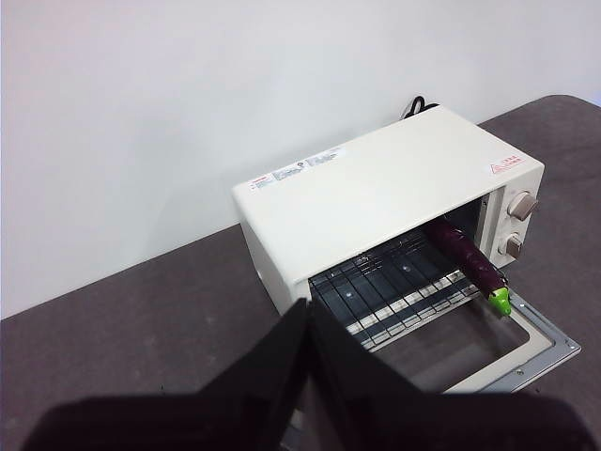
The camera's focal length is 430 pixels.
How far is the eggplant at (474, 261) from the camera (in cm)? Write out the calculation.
Actual size: about 3.4 cm
Edges: (463, 272), (482, 254)
Apparent size = sqrt((482 - 463)^2 + (272 - 254)^2) = 26 px
Distance from the camera = focal length * actual size / apparent size = 430 * 3.4 / 26 = 56.2 cm
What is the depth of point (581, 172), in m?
0.826
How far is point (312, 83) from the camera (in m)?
0.764
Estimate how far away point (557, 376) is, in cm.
54.5
